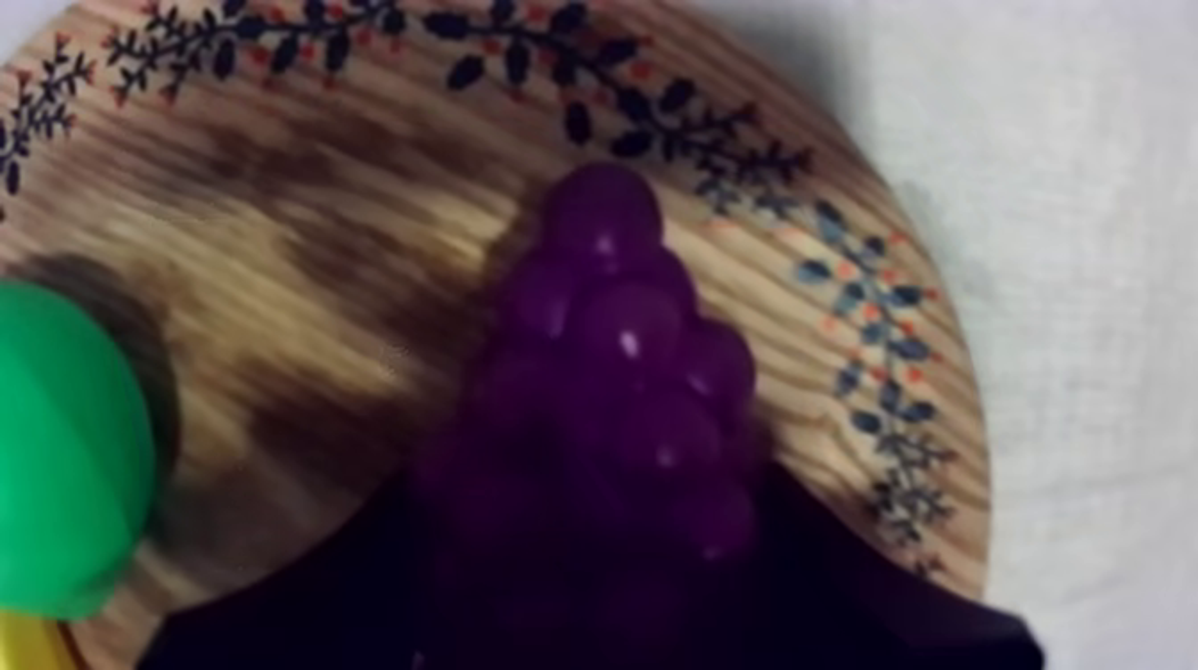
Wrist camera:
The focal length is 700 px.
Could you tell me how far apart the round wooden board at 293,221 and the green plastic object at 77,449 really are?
roughly 58 mm
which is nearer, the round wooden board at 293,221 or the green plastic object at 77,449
the green plastic object
